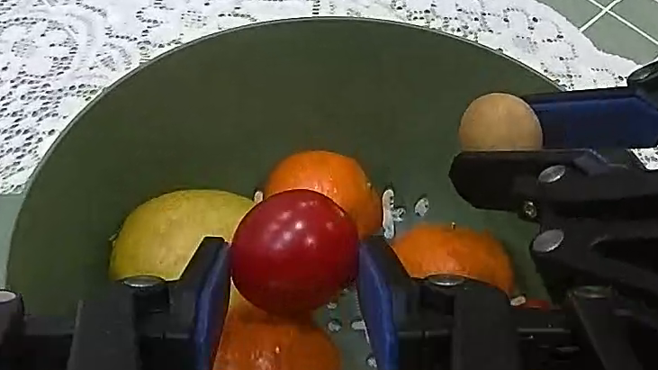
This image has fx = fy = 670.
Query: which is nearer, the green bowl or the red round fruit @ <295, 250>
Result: The red round fruit
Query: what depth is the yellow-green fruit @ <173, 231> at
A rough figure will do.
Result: Roughly 20 cm
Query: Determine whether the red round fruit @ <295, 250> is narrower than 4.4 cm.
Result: Yes
